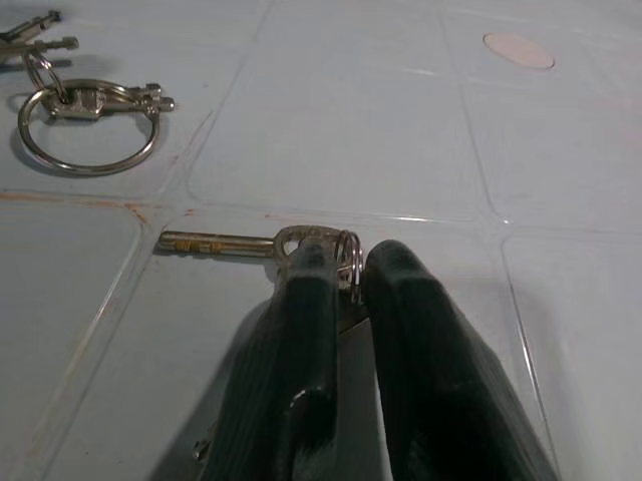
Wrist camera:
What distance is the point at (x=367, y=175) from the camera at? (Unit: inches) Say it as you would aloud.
Six inches.
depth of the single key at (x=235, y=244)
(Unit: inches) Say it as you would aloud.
Five inches.
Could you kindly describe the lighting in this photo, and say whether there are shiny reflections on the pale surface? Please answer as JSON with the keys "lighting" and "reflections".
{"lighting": "rather dim", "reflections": true}
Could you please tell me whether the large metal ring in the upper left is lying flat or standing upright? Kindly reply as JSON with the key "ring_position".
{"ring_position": "lying flat"}
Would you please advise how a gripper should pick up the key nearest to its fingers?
Please close the fingers gently around the key's looped head or its small rings, and lift slowly so it doesn't slip.
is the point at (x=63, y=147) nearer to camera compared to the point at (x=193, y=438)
No.
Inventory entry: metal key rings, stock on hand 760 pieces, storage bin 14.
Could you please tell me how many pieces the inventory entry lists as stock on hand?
The inventory entry lists 760 pieces as stock on hand.
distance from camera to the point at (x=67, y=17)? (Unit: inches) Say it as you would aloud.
Seven inches.
